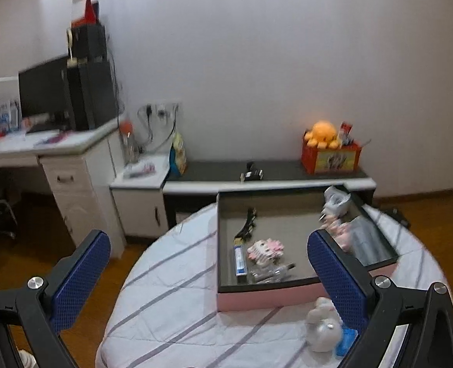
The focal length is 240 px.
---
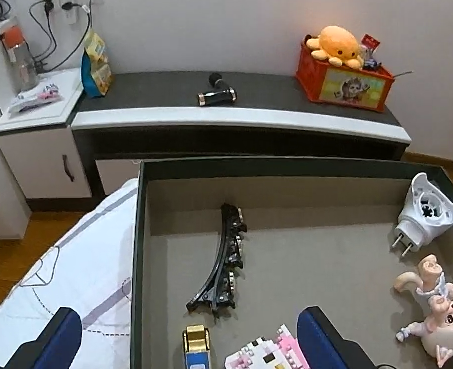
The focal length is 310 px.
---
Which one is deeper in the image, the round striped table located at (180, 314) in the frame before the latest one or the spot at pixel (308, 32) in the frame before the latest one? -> the spot at pixel (308, 32) in the frame before the latest one
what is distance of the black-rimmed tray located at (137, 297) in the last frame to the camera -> 0.146 meters
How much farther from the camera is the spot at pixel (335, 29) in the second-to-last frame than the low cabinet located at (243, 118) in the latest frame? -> 0.168 meters
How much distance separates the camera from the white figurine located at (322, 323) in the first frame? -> 0.235 meters
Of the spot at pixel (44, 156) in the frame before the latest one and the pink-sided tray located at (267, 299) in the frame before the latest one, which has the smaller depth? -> the pink-sided tray located at (267, 299) in the frame before the latest one
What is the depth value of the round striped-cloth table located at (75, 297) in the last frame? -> 0.187 meters
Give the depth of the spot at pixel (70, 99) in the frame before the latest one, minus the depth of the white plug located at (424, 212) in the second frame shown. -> 0.758 meters
